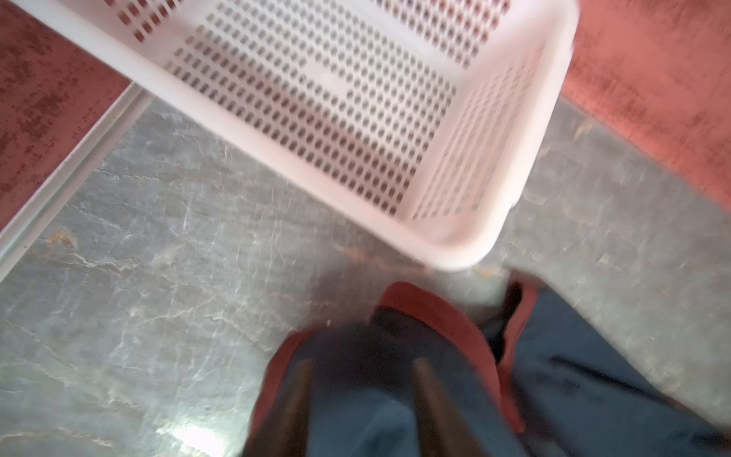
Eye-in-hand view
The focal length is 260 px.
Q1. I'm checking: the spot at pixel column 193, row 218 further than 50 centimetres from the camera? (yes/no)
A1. No

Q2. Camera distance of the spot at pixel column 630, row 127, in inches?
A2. 14.0

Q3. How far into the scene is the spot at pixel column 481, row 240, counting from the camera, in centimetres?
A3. 15.9

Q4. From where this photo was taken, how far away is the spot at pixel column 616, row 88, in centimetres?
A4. 33.0

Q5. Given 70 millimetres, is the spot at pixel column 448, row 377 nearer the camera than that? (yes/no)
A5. No

